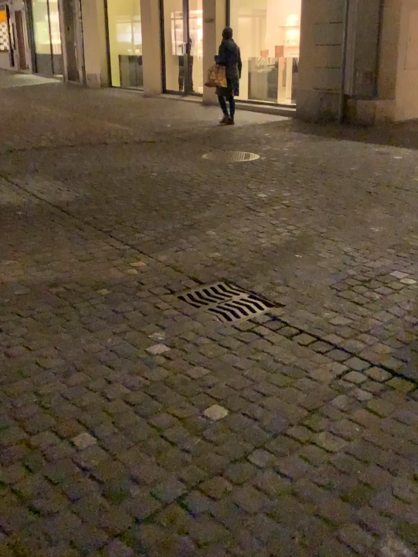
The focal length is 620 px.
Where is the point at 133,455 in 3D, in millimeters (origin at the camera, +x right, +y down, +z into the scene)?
(-248, 580, 2101)

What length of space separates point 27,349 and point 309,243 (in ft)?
6.94

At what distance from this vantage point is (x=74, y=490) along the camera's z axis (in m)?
1.93

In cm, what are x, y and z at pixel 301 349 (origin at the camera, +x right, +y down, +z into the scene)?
(42, 32, 284)

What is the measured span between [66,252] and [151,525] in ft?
8.44

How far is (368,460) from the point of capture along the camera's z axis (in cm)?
207

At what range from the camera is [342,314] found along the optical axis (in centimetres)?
319

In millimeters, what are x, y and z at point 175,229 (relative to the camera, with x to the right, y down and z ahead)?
(-251, -365, 4568)

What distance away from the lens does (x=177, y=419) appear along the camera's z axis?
7.56 ft

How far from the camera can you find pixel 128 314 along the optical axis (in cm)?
322

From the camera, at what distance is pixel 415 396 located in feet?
8.06

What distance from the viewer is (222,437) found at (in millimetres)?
2202

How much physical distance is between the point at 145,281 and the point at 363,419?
5.60ft

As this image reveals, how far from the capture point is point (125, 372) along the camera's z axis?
2.64 metres

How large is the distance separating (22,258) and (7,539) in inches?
96.9

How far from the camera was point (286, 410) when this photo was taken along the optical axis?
92.9 inches
